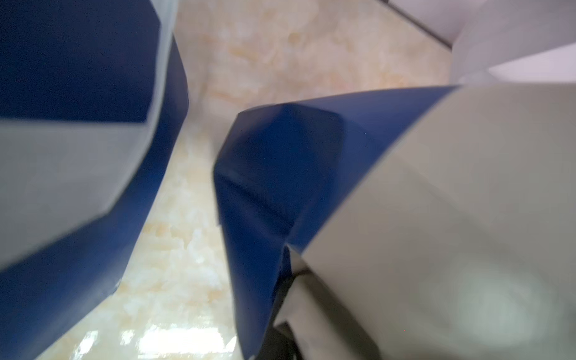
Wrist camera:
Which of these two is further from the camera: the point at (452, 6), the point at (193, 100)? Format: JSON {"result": "point at (452, 6)"}
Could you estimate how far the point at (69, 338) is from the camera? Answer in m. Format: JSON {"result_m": 0.184}
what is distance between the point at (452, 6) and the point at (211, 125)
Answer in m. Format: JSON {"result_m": 0.427}
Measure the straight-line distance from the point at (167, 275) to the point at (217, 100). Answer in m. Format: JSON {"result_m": 0.173}
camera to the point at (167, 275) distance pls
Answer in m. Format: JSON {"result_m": 0.209}
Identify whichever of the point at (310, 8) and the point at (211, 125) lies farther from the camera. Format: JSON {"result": "point at (310, 8)"}
